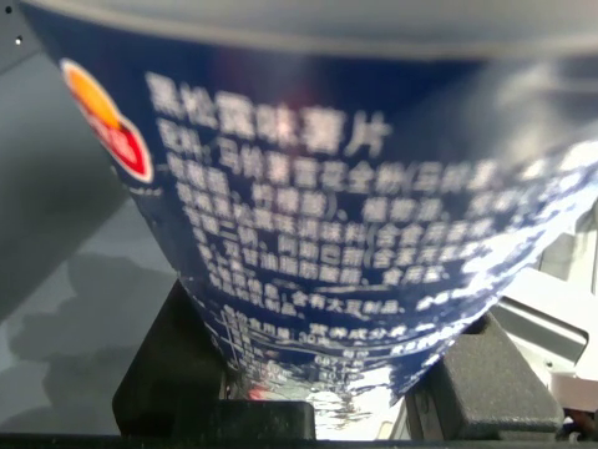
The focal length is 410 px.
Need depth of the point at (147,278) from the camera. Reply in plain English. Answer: From the viewpoint of this photo, the point at (147,278) is 23.5 cm away.
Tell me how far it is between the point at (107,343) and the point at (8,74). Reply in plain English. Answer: The point at (8,74) lies at a distance from the point at (107,343) of about 22.6 cm.
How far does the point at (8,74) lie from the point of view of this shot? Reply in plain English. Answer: The point at (8,74) is at a depth of 29.1 cm.
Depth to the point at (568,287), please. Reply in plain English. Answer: From the look of it, the point at (568,287) is 45.3 cm from the camera.
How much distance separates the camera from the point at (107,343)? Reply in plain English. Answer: Relative to the camera, the point at (107,343) sits at a depth of 20.8 cm.
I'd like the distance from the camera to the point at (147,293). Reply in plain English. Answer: The distance from the camera to the point at (147,293) comes out to 22.9 cm.
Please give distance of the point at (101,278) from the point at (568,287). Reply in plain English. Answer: The Euclidean distance from the point at (101,278) to the point at (568,287) measures 46.6 cm.
